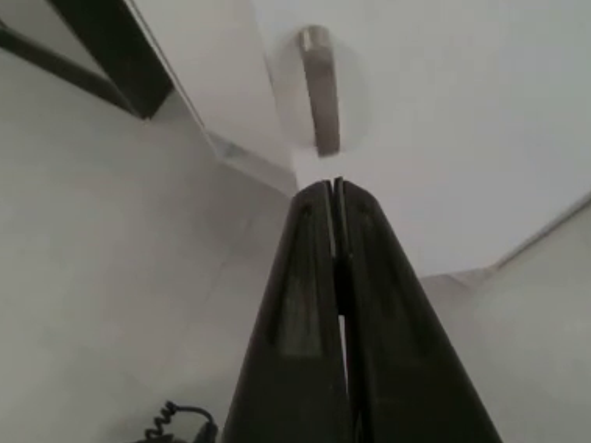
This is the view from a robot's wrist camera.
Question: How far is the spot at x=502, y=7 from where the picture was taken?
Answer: 0.356 meters

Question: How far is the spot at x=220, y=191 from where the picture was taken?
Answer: 1.128 meters

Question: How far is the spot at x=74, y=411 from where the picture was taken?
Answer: 1.027 meters

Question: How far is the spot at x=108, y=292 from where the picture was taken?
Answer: 1.098 meters

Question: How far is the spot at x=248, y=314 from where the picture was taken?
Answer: 1.058 meters

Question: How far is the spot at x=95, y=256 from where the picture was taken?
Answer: 1.123 meters

